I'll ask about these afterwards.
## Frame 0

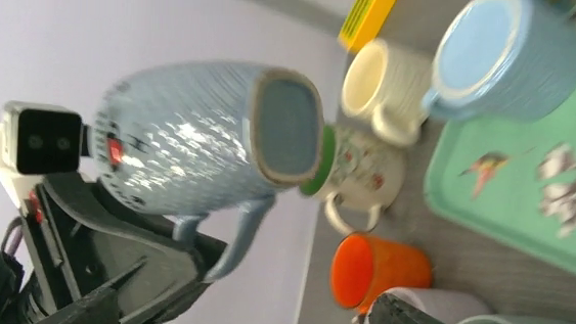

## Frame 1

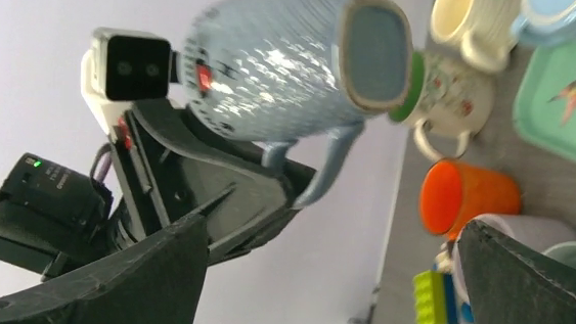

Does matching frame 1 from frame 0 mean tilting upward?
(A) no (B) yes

(A)

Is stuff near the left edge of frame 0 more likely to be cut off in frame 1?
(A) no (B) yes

(A)

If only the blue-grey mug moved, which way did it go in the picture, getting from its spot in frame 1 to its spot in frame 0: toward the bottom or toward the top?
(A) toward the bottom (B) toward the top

(A)

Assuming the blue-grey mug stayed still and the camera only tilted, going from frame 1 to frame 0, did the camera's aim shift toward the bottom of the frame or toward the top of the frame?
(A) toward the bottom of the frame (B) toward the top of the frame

(B)

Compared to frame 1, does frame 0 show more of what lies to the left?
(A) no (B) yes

(A)

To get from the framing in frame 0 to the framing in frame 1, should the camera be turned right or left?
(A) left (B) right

(A)

